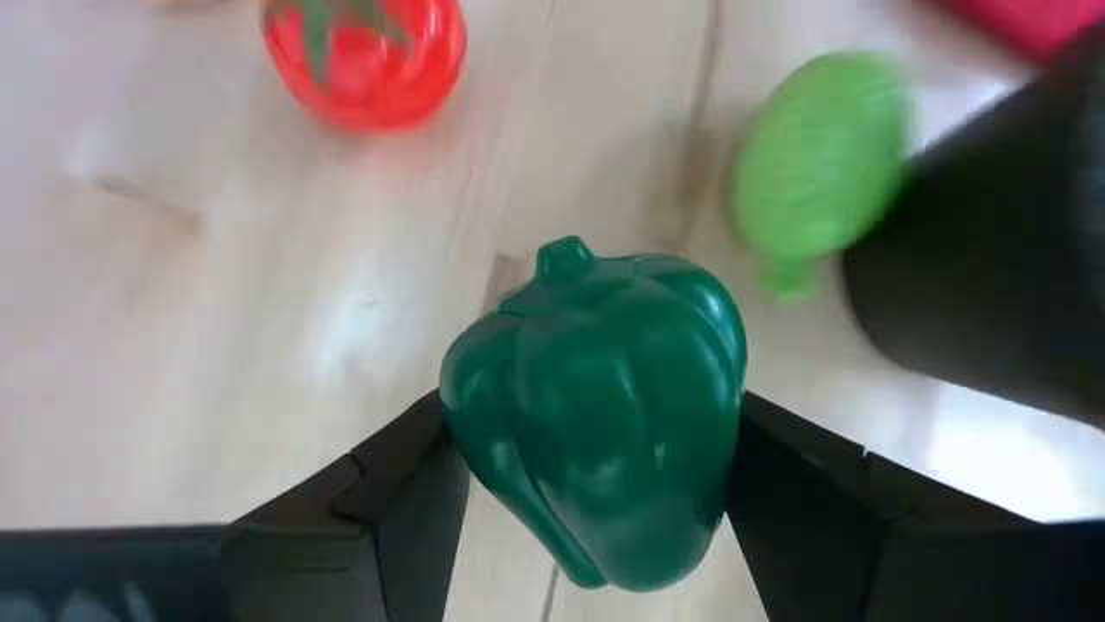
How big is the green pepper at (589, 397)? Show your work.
Physical size ≈ 5.1 cm
Edges: (559, 562), (616, 258)
Size in pixels = √((616 − 559)² + (562 − 258)²) = 309 px
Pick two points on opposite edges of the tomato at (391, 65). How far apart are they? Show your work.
Physical size ≈ 4.9 cm
Edges: (275, 65), (460, 65)
Size in pixels = 460 − 275 = 185 px
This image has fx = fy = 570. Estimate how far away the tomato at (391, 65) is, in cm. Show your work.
Depth = focal length × physical size / size in pixels = 570 × 4.9 / 185 = 15.1 cm
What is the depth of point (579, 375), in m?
0.08
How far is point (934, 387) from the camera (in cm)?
21.6
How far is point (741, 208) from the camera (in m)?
0.19
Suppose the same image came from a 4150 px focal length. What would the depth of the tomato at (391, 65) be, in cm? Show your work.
Depth = focal length × physical size / size in pixels = 4150 × 4.9 / 185 = 109.9 cm
